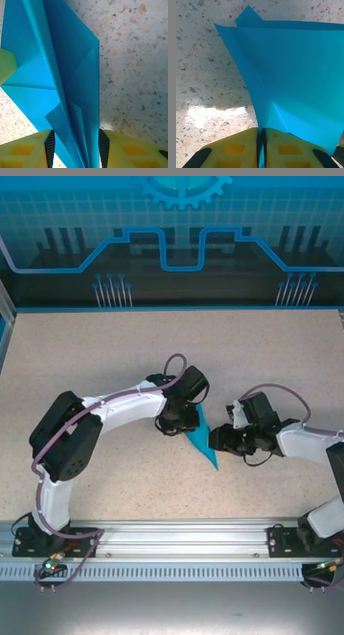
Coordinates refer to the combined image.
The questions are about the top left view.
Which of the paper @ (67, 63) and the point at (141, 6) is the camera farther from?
The paper @ (67, 63)
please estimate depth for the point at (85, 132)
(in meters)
0.109 meters
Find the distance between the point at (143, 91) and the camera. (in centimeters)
8.4 centimeters
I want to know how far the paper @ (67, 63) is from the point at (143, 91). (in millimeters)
59 millimeters
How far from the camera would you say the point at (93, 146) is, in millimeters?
109 millimeters
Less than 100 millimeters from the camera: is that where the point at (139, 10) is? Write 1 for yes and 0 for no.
1
